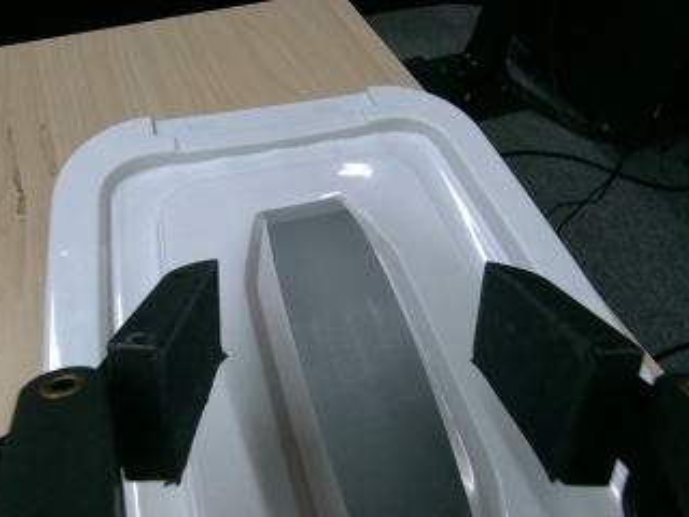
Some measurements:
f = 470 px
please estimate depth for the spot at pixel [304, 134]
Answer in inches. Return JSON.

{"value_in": 7.4}

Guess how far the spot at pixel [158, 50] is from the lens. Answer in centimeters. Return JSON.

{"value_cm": 41.5}

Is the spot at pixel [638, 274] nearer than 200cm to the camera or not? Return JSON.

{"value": true}

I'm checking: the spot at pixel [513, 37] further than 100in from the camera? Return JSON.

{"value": false}

